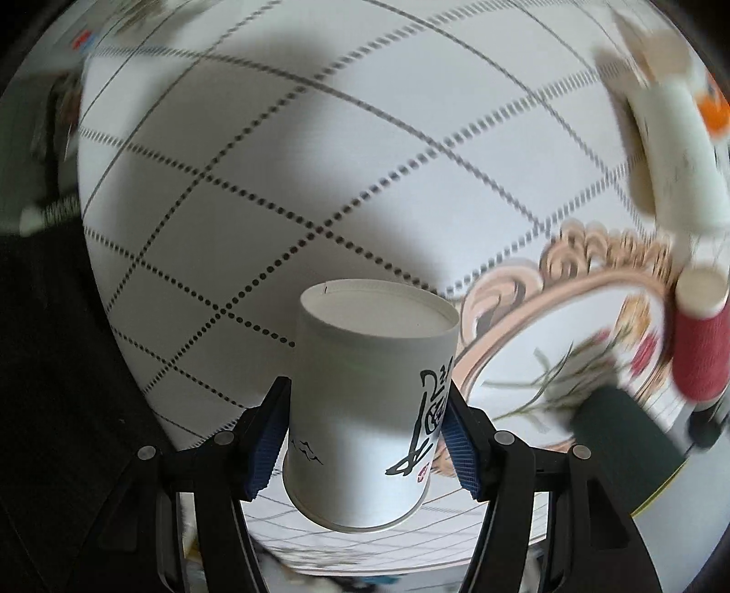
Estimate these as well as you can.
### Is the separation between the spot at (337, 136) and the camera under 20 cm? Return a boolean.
True

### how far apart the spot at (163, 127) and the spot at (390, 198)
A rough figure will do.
Best guess: 11 cm.

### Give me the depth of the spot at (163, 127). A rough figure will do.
Somewhere near 8 cm.

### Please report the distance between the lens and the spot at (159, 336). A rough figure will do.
About 12 cm from the camera.

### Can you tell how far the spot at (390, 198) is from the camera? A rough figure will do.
Maybe 10 cm.

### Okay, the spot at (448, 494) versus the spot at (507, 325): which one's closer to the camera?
Going with the spot at (507, 325).

